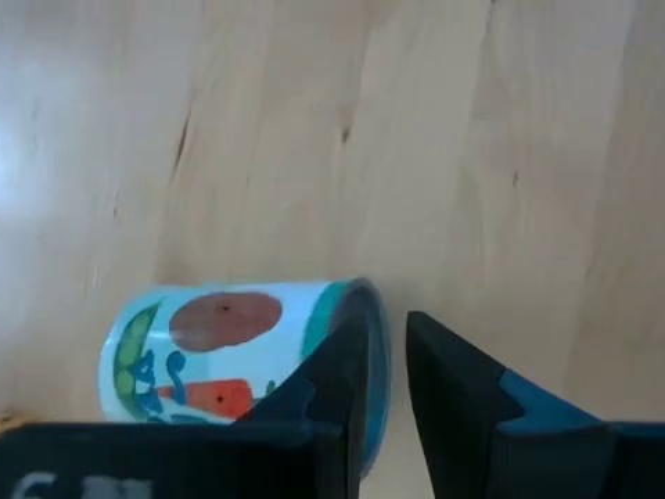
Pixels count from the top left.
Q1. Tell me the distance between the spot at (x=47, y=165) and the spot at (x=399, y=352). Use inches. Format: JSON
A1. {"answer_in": 10.1}

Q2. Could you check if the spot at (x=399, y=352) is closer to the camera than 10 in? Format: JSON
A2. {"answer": true}

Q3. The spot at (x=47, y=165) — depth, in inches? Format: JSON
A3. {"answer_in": 11.5}

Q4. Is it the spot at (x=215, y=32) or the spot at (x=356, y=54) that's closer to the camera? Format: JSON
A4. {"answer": "spot at (x=356, y=54)"}

